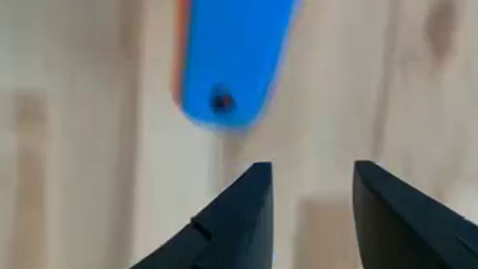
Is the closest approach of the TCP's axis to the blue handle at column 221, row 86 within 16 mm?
no

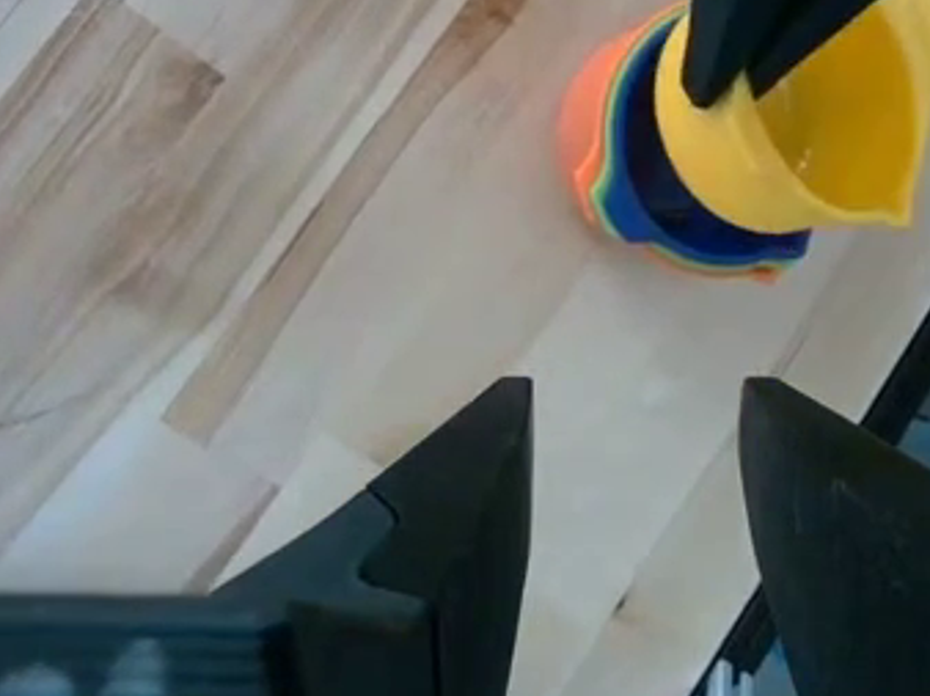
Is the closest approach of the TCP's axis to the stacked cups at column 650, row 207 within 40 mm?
yes

